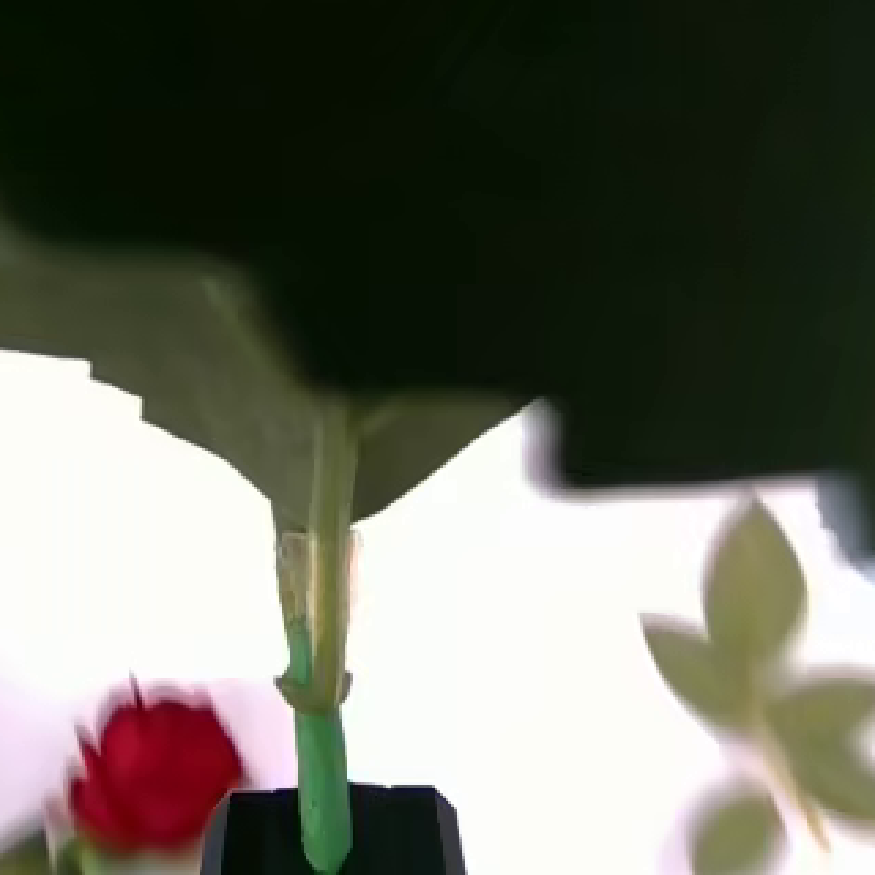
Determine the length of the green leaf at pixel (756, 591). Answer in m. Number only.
0.074
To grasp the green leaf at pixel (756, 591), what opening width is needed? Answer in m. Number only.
0.041
